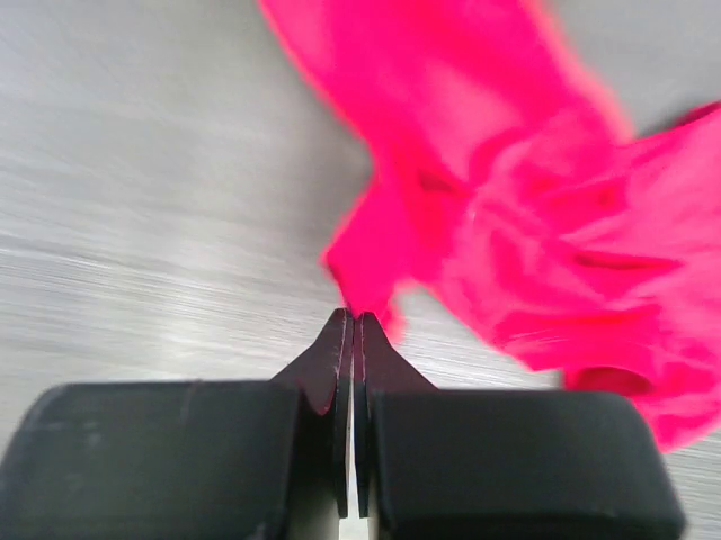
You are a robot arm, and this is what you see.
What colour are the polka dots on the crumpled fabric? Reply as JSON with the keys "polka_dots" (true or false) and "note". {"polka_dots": false, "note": "The fabric has no polka dots; it is a plain solid colour."}
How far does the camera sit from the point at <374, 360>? 4 inches
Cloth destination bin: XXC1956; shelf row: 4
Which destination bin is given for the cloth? The destination bin for the cloth is XXC1956.
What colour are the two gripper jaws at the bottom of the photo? The gripper jaws are black.
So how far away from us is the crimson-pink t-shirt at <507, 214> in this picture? 11 inches
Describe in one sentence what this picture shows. A gripper with two pointed jaws is over a crumpled bright pinkish-red cloth lying on a grey, streaky surface.
